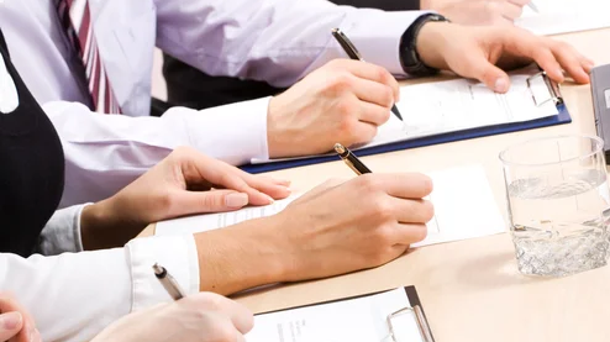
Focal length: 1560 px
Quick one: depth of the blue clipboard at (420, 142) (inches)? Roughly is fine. 55in
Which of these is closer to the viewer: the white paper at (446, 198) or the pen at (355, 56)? The white paper
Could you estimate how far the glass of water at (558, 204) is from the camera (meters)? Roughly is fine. 1.12m
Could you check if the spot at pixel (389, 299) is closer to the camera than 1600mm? Yep
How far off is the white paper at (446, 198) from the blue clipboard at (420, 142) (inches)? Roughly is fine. 5in
